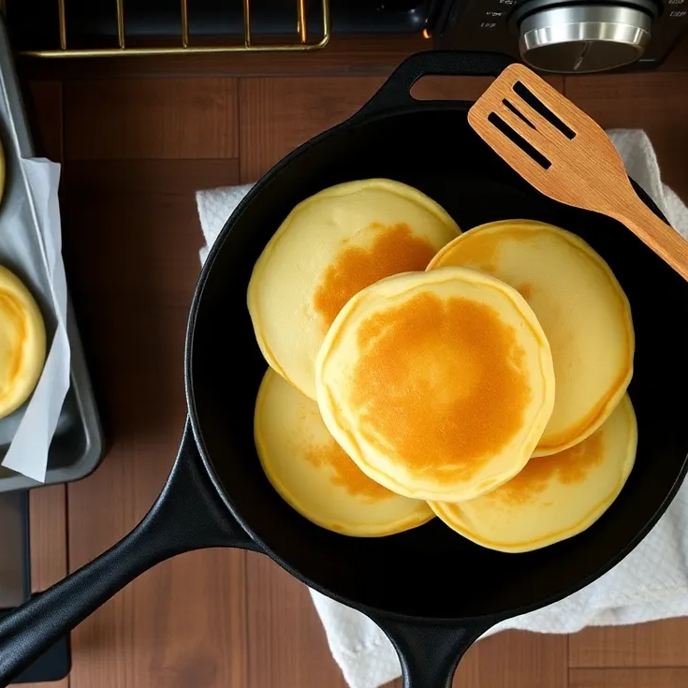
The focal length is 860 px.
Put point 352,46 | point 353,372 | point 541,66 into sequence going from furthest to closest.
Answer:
point 352,46 → point 541,66 → point 353,372

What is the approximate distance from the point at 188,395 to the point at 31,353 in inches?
7.6

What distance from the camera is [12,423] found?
0.59 meters

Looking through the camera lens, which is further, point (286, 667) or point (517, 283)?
point (286, 667)

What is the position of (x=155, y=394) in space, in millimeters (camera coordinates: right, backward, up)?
(-140, -637, -38)

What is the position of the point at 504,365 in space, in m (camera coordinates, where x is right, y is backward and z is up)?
(0.08, -0.41, -0.01)

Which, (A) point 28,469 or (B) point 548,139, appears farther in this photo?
(A) point 28,469

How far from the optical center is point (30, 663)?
16.3 inches

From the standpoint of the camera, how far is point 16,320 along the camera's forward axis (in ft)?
1.87

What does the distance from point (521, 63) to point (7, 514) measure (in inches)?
18.3

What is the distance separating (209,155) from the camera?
2.11 ft

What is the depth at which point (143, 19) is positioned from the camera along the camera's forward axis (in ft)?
1.86

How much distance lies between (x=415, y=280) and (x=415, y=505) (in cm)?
13

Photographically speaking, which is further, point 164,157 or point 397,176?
point 164,157

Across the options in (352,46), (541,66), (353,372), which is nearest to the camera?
(353,372)

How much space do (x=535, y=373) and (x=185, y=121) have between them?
14.1 inches

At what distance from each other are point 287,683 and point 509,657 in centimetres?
17

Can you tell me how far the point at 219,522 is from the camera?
430 mm

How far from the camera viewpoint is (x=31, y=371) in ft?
1.87

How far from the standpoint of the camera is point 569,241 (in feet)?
1.55

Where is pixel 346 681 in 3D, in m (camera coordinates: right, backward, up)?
(0.00, -0.64, -0.25)

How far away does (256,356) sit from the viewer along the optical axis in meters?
0.52

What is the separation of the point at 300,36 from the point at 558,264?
8.8 inches
